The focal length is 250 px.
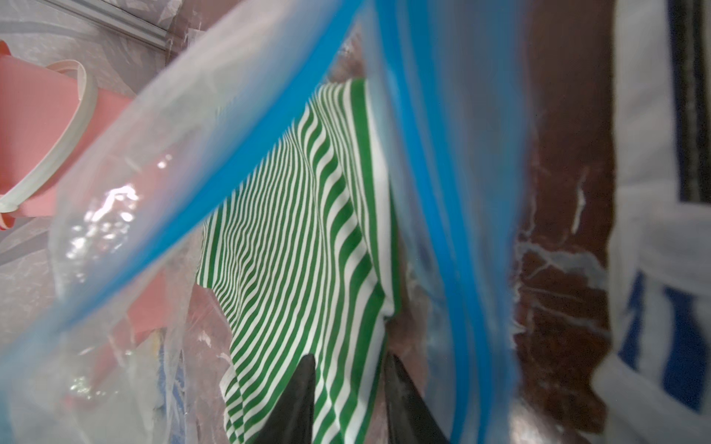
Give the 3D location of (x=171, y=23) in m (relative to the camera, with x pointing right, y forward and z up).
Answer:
(-0.309, 0.439, 0.328)

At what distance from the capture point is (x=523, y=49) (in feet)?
0.303

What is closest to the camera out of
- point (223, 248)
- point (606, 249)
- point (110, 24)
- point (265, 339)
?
point (606, 249)

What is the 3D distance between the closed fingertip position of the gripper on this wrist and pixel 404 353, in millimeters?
43

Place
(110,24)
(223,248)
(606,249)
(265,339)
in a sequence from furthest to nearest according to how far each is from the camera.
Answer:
(110,24), (223,248), (265,339), (606,249)

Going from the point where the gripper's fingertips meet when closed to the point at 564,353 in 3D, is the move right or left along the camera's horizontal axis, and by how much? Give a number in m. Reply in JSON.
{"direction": "right", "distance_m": 0.073}

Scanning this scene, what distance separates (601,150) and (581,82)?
22 millimetres

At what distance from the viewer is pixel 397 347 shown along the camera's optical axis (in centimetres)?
12.9

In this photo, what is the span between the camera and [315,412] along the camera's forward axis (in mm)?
147

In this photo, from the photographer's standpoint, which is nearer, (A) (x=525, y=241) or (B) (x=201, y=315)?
(A) (x=525, y=241)

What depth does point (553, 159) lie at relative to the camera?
87 millimetres

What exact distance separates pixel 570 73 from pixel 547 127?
0.017 meters

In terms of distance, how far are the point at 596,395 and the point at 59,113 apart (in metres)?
0.502

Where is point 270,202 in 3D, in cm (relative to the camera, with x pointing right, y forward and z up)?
(-6.1, 19.9, 1.6)

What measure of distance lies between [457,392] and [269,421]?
8.2cm

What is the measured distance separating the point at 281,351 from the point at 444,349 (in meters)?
0.119

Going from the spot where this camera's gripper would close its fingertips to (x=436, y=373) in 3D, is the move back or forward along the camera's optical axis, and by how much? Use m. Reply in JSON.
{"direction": "forward", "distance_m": 0.019}

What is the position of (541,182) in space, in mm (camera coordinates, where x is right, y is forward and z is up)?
(69, 89, 14)

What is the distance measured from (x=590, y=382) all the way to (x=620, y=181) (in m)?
0.060

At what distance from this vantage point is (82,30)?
44.0cm

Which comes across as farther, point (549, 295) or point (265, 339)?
point (265, 339)

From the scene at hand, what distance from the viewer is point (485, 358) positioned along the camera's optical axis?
3.95 inches

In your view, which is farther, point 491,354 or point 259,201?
point 259,201

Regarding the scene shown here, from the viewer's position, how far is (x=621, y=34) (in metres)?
0.069

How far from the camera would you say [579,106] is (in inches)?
3.24

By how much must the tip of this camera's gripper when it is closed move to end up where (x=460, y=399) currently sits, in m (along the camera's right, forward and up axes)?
(0.048, 0.011, -0.019)

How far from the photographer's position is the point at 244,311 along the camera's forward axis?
226 mm
